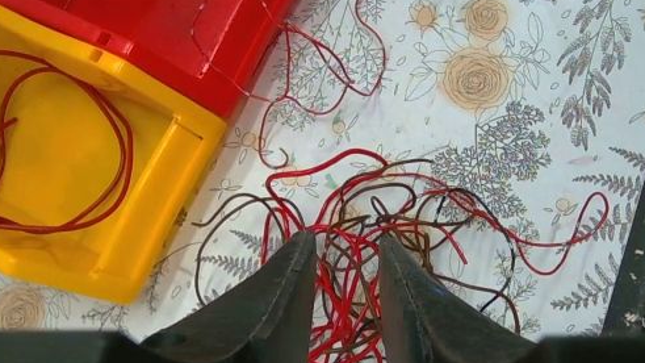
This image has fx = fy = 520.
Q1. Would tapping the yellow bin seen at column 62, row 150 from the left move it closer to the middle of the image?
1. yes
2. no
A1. 1.

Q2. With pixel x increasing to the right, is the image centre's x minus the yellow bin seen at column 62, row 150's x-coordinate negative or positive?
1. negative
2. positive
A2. 2.

